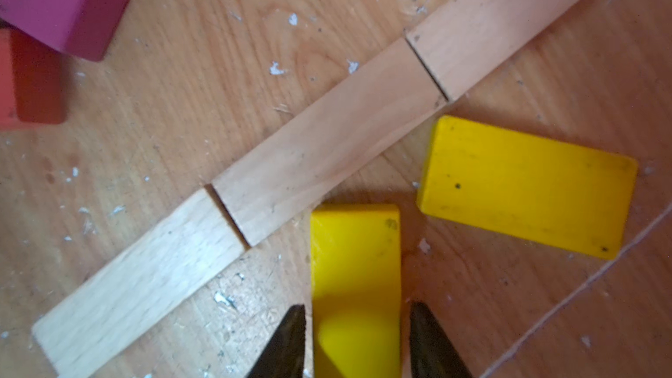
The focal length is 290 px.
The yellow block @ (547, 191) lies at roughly 8.8 centimeters from the camera.
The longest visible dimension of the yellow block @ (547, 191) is 6.0 centimeters.
